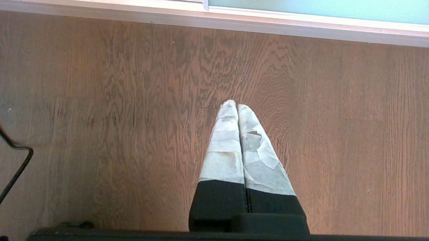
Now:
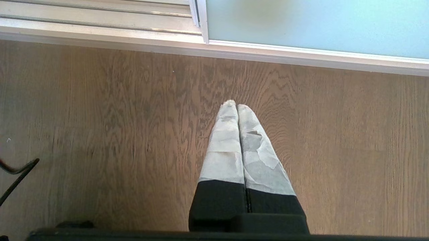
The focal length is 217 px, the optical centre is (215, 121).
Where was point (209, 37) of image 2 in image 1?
[209, 3]
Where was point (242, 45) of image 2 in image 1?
[242, 12]
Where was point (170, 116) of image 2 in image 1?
[170, 86]
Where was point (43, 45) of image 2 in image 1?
[44, 16]
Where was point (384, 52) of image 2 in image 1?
[383, 17]
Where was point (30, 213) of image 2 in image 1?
[31, 182]
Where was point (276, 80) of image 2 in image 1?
[275, 51]
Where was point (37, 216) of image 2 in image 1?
[38, 185]
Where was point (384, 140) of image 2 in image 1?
[382, 111]
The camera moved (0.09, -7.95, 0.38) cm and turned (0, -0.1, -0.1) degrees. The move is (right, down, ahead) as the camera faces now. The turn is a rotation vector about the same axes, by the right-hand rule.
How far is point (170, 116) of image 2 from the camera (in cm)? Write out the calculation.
Same point in image 1: (170, 86)
Lens distortion: small
With the camera's turn undone = (170, 86) rotated by (0, 0.1, 0.1) degrees = (170, 86)
Disparity in y = 86 − 116 = -30 px
Pixels from centre = 86 − 121 = -35 px
Depth = (focal length × move down − pixels from centre × move ahead) ÷ disparity = (217 × (-7.95) − (-35) × 0.38) ÷ (-30) = (-1725.15 − (-13.3)) ÷ (-30) = -1711.85 ÷ (-30) = 57.1 cm
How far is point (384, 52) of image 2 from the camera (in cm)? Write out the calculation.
Same point in image 1: (383, 17)
Lens distortion: small
With the camera's turn undone = (383, 17) rotated by (0, 0.1, 0.1) degrees = (384, 17)
Disparity in y = 17 − 52 = -35 px
Pixels from centre = 17 − 121 = -104 px
Depth = (focal length × move down − pixels from centre × move ahead) ÷ disparity = (217 × (-7.95) − (-104) × 0.38) ÷ (-35) = (-1725.15 − (-39.52)) ÷ (-35) = -1685.63 ÷ (-35) = 48.2 cm
